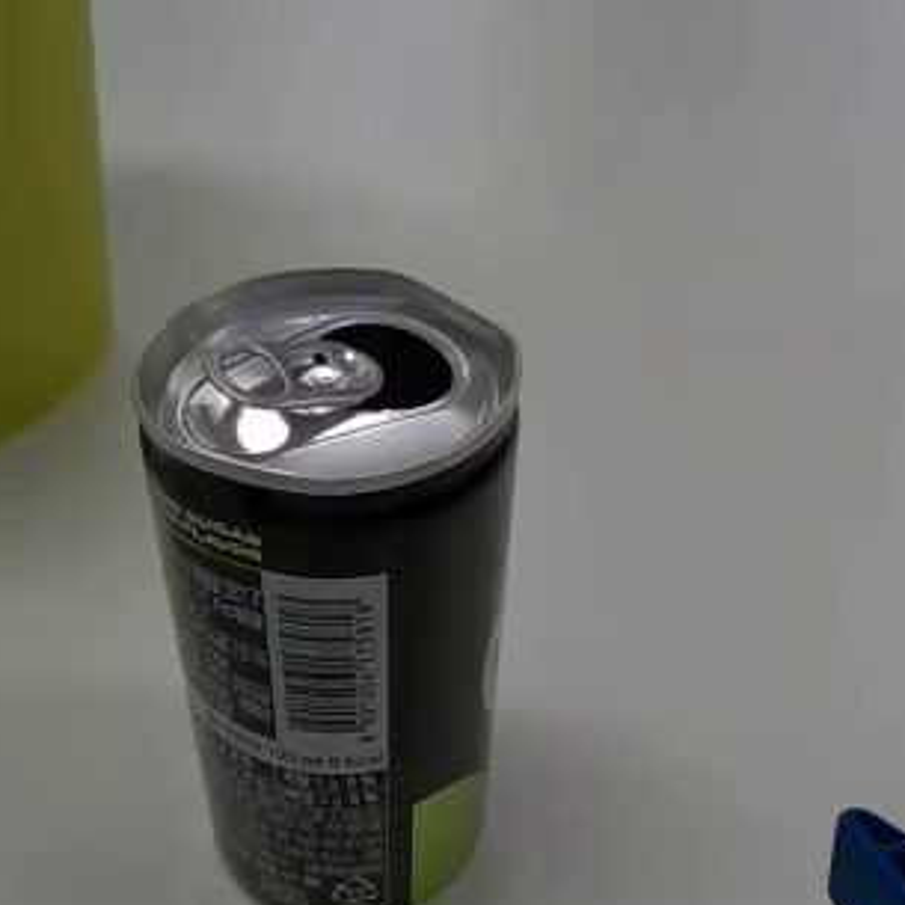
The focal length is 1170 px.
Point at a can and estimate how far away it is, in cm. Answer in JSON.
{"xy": [330, 508], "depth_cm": 14.1}
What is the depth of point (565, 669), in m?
0.250
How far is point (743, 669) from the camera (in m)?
0.250
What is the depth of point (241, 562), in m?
0.148
